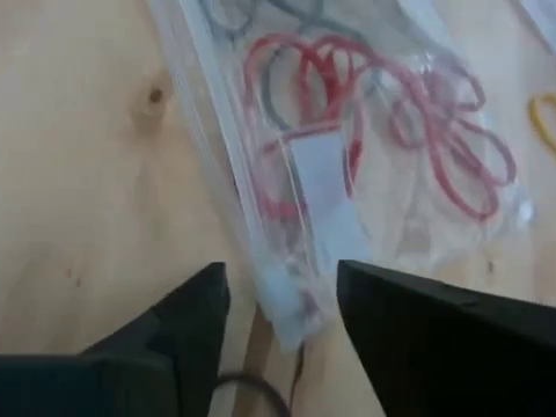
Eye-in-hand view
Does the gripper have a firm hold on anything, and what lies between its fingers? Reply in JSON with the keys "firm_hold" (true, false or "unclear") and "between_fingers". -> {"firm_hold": "unclear", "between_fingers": "the end of a clear plastic bag"}
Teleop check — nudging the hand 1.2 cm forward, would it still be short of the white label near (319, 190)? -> yes
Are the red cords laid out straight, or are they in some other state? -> Loosely looped and tangled
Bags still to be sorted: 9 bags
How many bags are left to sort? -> There are 9 bags left to sort.
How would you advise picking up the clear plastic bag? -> Pinch it gently by an edge and lift slowly, since the thin plastic is floppy and could slip or crumple.
